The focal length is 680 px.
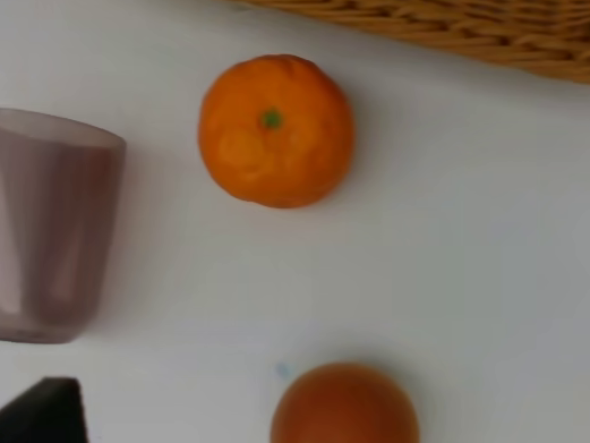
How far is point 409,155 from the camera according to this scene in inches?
13.48

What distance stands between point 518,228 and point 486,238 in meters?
0.016

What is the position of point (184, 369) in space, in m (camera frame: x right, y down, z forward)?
(-0.055, 0.073, 0.339)

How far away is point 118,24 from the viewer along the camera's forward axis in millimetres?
372

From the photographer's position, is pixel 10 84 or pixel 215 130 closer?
pixel 215 130

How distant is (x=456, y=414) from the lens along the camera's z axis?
32.0 centimetres

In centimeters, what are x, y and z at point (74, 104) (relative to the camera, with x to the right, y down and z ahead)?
(-11.6, -6.1, 36.8)

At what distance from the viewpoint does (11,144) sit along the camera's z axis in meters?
0.300

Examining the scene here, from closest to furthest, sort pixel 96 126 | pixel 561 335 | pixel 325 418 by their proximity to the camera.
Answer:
pixel 325 418, pixel 561 335, pixel 96 126

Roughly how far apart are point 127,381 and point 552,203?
0.226m

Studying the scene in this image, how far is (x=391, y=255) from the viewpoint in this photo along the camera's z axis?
0.336 metres

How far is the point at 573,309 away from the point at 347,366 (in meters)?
0.112

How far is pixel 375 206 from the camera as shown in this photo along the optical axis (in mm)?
340

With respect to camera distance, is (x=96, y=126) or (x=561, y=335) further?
(x=96, y=126)

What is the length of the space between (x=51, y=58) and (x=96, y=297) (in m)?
0.132

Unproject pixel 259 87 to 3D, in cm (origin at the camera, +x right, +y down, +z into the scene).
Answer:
(-1.5, -5.9, 30.3)

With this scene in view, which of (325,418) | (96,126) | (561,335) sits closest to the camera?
(325,418)

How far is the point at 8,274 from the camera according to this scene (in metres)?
0.304

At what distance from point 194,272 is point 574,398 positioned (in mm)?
192

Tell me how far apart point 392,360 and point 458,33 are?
0.153 metres

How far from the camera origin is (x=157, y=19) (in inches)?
14.55

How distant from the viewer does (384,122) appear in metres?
0.347

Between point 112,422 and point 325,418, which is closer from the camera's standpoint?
point 325,418
